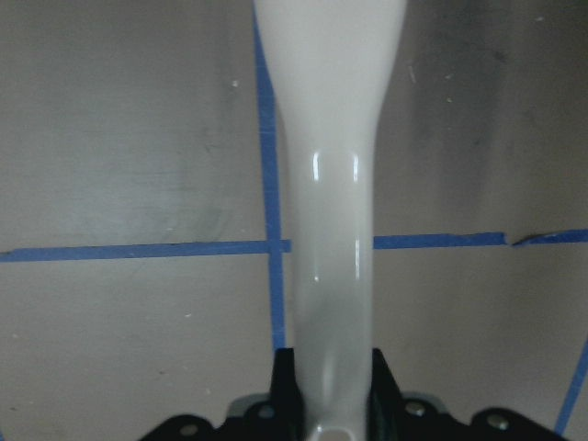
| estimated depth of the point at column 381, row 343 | 0.323m |
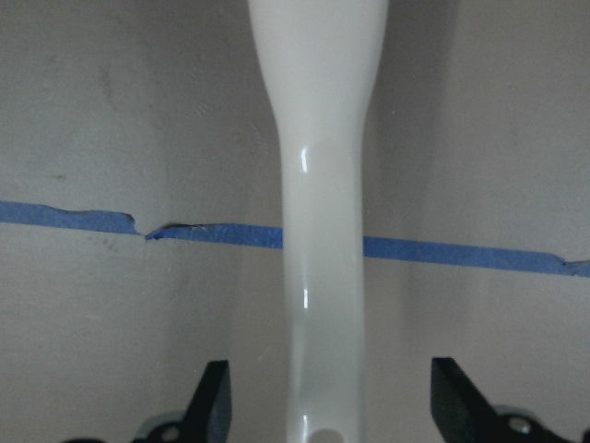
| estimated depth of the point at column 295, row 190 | 0.122m |
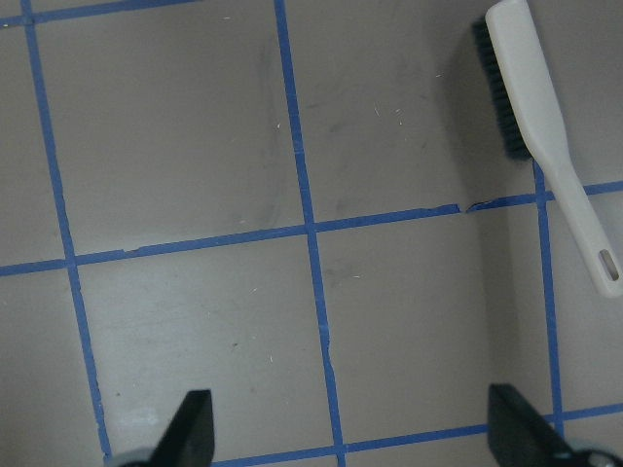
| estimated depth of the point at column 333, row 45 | 0.445m |
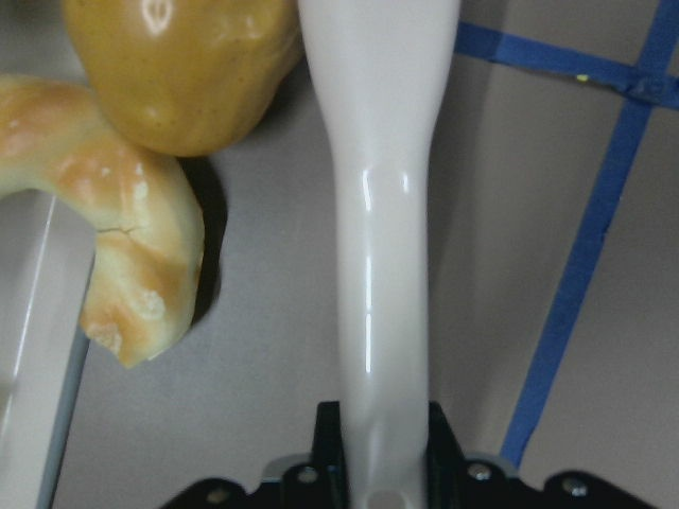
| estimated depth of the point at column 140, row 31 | 0.125m |
